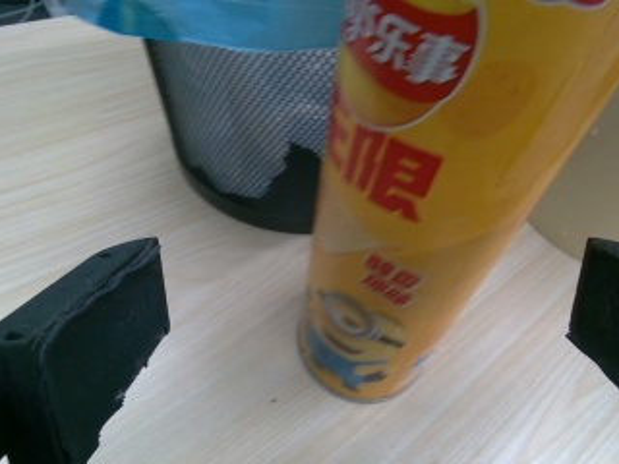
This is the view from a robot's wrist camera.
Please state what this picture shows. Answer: The picture shows a tall yellow cylindrical can standing on a light wood-grain surface in front of a black mesh container, with dark gripper fingers at the edges.
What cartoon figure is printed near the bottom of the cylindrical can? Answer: A Minion character wearing goggles is printed there.
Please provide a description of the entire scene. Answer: A yellow can with red Chinese lettering stands at a tilt in the view on a pale wood-grain surface. Behind it is a black mesh container with a shiny blue material near its top, and part of a cream-coloured object is visible on the right. Black gripper fingers appear at the left and right edges.
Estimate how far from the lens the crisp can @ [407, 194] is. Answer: It's about 0.107 meters away.
